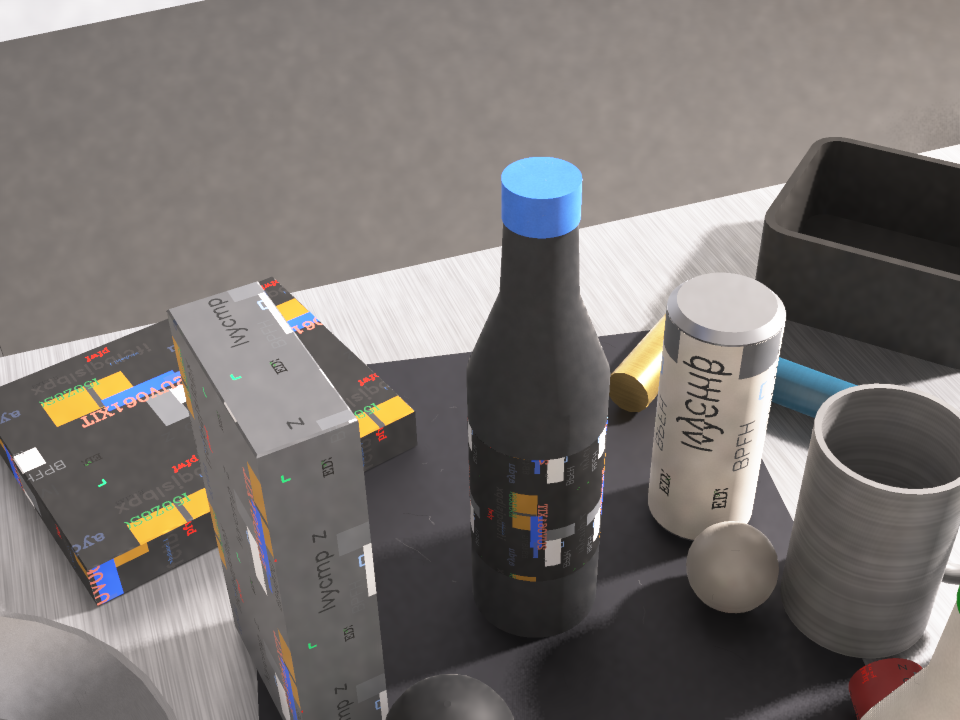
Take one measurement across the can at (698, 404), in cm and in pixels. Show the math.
Real span ≈ 5.1 cm
Endpoints: (658, 398), (768, 416)
Span in the image = √((768 - 658)² + (416 - 398)²) = 111 px
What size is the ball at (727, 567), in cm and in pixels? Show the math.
Real span ≈ 4.2 cm
Endpoints: (686, 567), (778, 567)
Span in the image = 778 - 686 = 92 px
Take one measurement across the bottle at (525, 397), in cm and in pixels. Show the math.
Real span ≈ 5.8 cm
Endpoints: (467, 397), (608, 397)
Span in the image = 608 - 467 = 141 px
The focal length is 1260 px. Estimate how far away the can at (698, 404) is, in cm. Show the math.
Distance from the camera = focal length × real span / span in the image = 1260 × 5.1 / 111 = 57.9 cm
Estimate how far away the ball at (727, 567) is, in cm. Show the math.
Distance from the camera = focal length × real span / span in the image = 1260 × 4.2 / 92 = 57.5 cm
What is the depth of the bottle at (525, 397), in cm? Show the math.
Distance from the camera = focal length × real span / span in the image = 1260 × 5.8 / 141 = 51.8 cm
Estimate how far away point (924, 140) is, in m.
2.685
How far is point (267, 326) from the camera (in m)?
0.466
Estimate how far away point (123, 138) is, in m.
2.745
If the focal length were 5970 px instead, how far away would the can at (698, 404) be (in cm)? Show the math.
Distance from the camera = focal length × real span / span in the image = 5970 × 5.1 / 111 = 274.3 cm
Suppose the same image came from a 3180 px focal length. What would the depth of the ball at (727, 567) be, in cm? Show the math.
Distance from the camera = focal length × real span / span in the image = 3180 × 4.2 / 92 = 145.2 cm
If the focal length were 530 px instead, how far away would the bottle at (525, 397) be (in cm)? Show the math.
Distance from the camera = focal length × real span / span in the image = 530 × 5.8 / 141 = 21.8 cm
